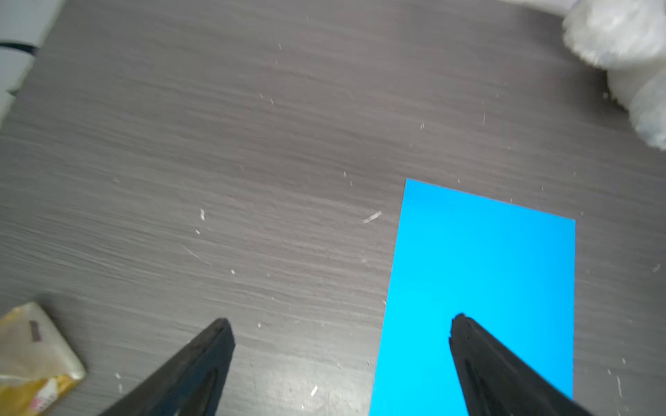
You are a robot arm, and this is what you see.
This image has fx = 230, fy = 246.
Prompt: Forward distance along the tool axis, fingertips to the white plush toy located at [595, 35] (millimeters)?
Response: That'd be 227 mm.

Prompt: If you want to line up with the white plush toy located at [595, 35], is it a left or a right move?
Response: Going by the photo, right.

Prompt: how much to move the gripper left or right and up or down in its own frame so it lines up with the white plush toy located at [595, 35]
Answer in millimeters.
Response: Shift 270 mm to the right and 124 mm up.

